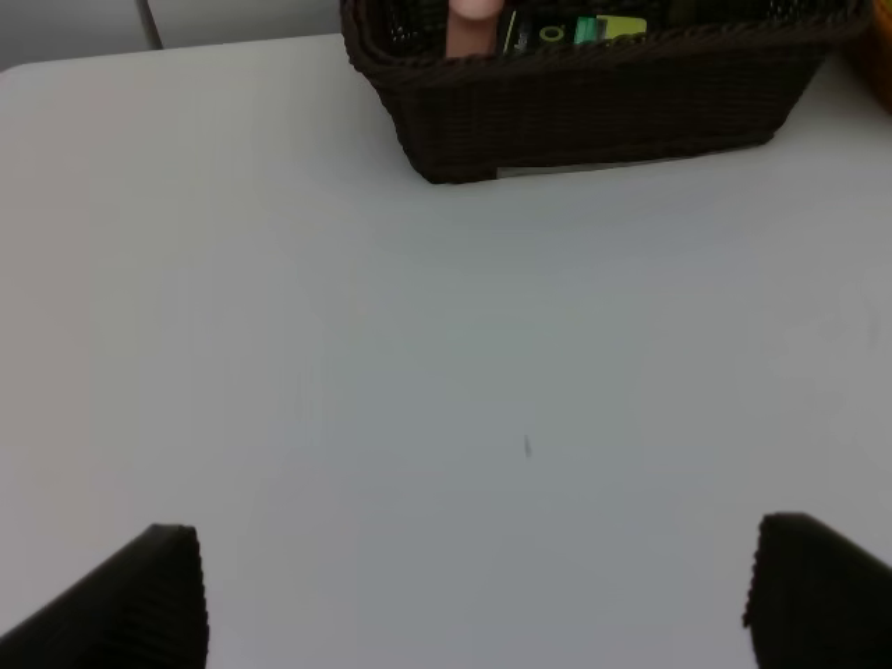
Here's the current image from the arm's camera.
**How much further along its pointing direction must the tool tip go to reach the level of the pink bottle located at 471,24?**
About 0.424 m.

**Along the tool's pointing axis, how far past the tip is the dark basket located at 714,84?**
About 0.404 m.

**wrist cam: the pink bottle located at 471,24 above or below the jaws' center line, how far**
Up: 0.051 m.

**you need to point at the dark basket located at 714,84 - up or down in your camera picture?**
Up.

